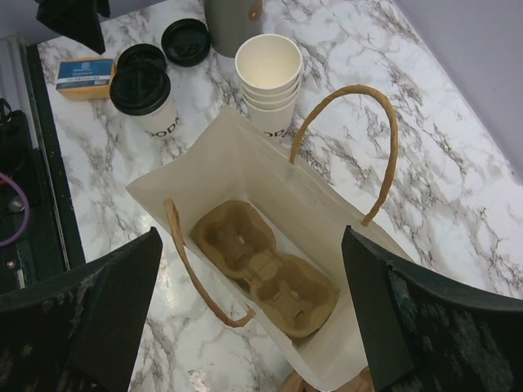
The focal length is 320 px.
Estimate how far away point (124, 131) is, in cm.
58.1
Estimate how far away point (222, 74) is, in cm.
61.1
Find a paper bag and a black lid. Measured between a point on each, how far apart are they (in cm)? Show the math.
Paper bag: pixel (233, 162), depth ≈ 36.6 cm
Black lid: pixel (185, 40), depth ≈ 61.5 cm
Offset across the image ≈ 28.8 cm
Depth offset = 61.5 - 36.6 = 24.9 cm
Distance = √(offset across the image² + depth offset²) = √(28.8² + 24.9²) = 38.1 cm
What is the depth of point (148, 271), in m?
0.133
